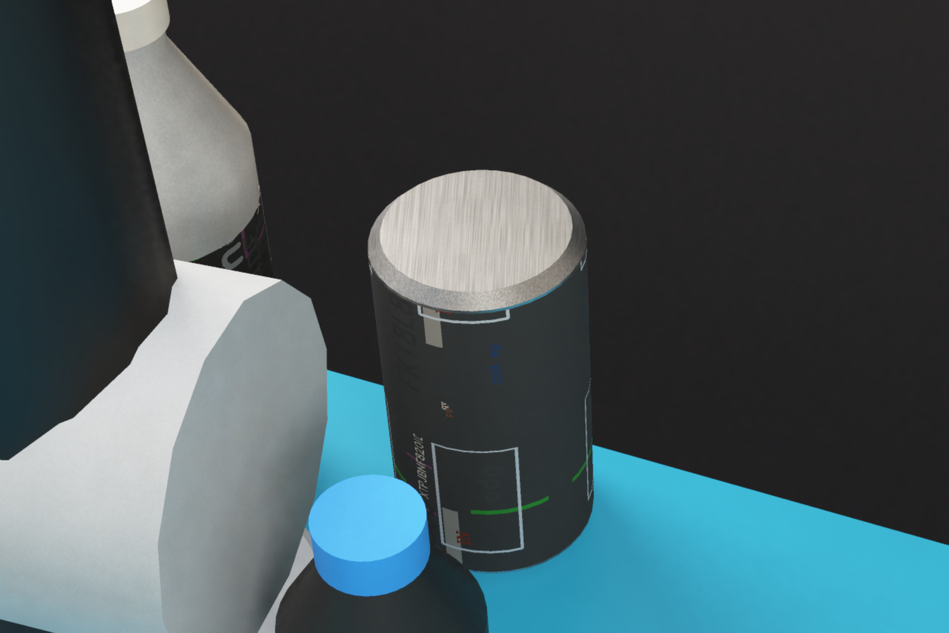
Point (124, 456) is at a depth of 50.4 centimeters.
Seen from the camera, the can at (488, 363) lies at a depth of 60.8 centimeters.
The distance from point (187, 158) to the can at (488, 363) is 10.7 centimeters.
Point (201, 611) and point (124, 456) sit about 5.5 centimeters from each other.
The distance between the lens and point (369, 537) is 51.5 centimeters.
